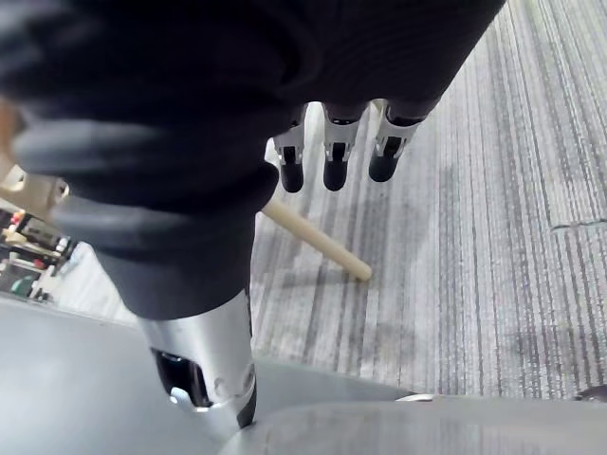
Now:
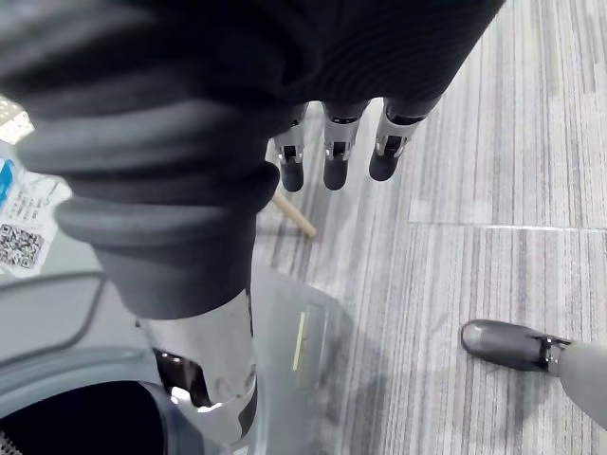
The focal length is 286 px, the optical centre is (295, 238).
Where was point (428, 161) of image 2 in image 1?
[563, 107]
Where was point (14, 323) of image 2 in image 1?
out of view
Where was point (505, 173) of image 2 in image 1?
out of view
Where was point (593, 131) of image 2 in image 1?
out of view
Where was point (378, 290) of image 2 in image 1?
[518, 382]
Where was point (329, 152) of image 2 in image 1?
on the gripper
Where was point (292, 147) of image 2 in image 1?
on the gripper
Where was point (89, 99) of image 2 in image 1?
on the gripper
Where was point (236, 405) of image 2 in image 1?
on the gripper
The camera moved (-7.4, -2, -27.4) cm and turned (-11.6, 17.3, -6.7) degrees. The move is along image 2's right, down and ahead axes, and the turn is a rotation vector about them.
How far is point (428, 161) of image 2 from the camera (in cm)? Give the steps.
In image 1: (563, 107)
Lens distortion: small
Without the rotation = (563, 107) rotated by (11.6, -17.3, 6.7) degrees = (464, 92)
Disparity in y = 92 - 161 = -69 px
Pixels from centre = 92 - 238 = -146 px
Depth = (focal length × move down - pixels from centre × move ahead) / disparity = (286 × (-2) - (-146) × (-27.4)) / (-69) = (-572 - 4000.4) / (-69) = -4572.4 / (-69) = 66.3 cm
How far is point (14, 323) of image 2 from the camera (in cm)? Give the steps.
In image 1: out of view, so can't triangulate
Depth by eye ≈ 16.5 cm
